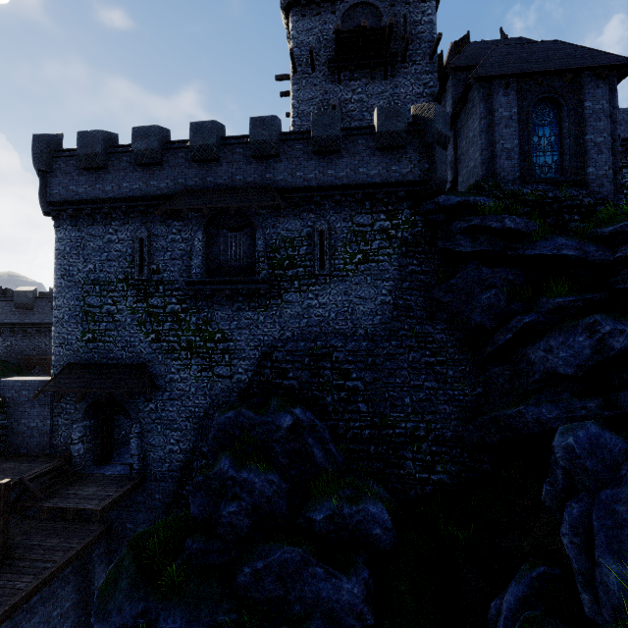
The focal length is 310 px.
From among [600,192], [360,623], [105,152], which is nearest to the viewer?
[360,623]

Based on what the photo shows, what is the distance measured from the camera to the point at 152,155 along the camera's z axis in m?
15.6

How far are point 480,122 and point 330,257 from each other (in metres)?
9.38

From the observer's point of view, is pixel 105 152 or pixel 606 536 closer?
pixel 606 536

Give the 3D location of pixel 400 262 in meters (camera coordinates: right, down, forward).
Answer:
(4.10, -2.43, 14.84)

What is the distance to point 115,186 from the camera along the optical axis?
16172 mm

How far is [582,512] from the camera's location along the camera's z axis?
23.9 feet

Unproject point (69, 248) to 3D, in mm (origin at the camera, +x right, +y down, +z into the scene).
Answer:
(-13048, -3478, 16734)

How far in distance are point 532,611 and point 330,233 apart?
14.2 metres

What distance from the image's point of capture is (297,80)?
70.9ft

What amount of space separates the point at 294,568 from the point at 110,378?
12.3 meters

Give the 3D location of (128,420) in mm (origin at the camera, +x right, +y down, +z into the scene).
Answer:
(-11816, 6765, 19953)

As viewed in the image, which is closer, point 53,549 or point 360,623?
point 360,623

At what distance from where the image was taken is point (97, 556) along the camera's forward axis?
49.2ft

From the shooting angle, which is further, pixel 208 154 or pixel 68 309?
pixel 68 309

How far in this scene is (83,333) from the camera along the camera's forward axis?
1645 centimetres

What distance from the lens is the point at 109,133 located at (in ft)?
53.7

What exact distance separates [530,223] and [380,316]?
282 inches

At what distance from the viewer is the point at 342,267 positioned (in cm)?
1516

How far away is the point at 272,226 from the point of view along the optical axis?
15625 millimetres

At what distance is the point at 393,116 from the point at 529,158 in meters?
6.45

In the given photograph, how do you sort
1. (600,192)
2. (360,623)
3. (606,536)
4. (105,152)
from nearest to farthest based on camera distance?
1. (606,536)
2. (360,623)
3. (600,192)
4. (105,152)

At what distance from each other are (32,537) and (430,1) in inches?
1495
